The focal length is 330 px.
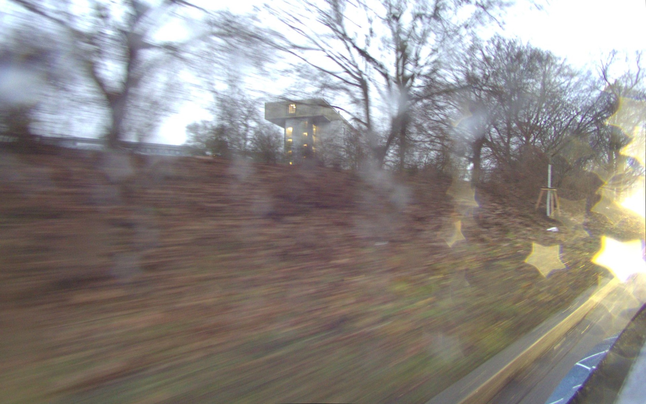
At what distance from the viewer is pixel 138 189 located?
18.7 feet

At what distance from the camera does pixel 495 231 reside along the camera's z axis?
9504 millimetres

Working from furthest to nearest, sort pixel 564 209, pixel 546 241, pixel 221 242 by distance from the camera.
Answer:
pixel 564 209 → pixel 546 241 → pixel 221 242

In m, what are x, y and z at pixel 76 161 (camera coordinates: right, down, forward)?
(-4.39, -0.64, 6.05)

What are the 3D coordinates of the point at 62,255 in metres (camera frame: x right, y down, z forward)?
(-2.92, 0.62, 3.80)

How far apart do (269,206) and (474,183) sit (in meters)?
12.7

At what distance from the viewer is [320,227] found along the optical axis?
6.68 metres

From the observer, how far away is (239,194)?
22.6 feet

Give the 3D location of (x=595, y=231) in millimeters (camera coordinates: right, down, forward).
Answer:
(10771, 1244, 13023)

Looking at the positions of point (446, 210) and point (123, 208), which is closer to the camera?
point (123, 208)

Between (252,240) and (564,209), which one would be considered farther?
(564,209)

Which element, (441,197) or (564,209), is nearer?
(441,197)

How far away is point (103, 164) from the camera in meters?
5.82

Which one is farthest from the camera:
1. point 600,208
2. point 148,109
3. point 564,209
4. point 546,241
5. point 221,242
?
point 600,208

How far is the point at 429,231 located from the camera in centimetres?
819

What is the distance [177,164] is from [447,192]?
849 cm

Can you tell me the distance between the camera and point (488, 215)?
11200mm

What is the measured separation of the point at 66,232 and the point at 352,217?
526 centimetres

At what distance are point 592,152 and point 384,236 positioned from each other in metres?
33.8

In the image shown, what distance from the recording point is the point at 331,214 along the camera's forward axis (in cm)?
733

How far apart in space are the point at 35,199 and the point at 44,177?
0.68m

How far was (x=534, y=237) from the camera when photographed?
9.89 m

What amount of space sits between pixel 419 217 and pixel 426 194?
2.33m
